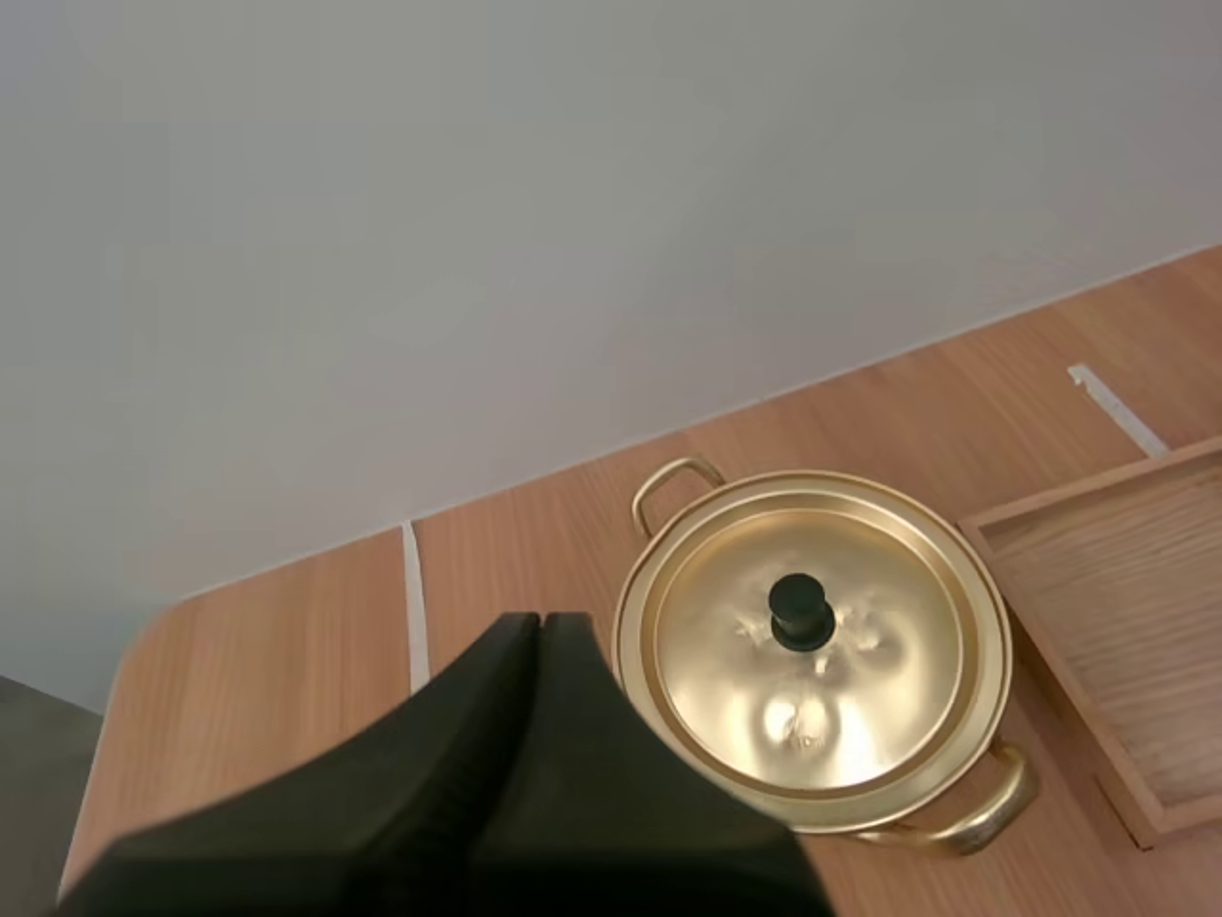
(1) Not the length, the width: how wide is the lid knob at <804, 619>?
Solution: About 24 mm
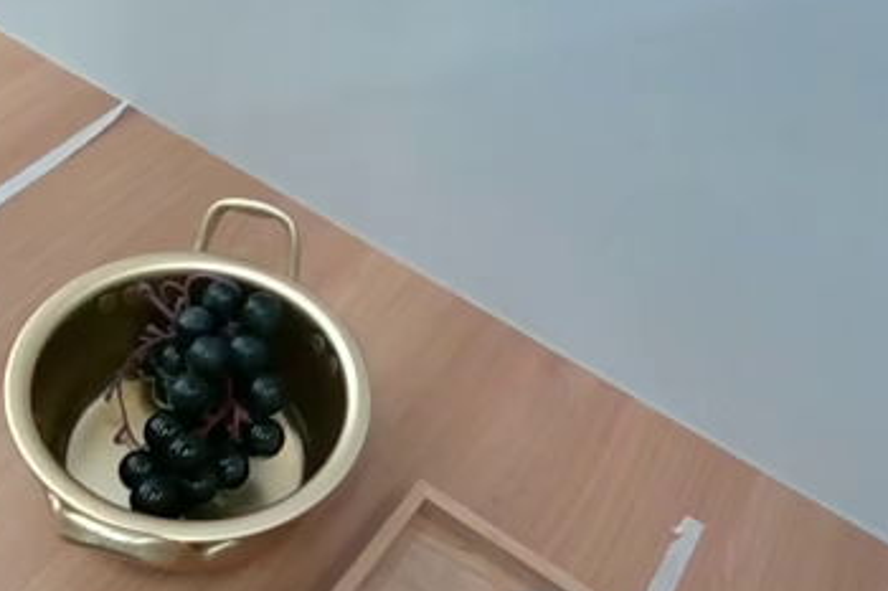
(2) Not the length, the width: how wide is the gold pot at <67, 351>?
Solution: About 161 mm
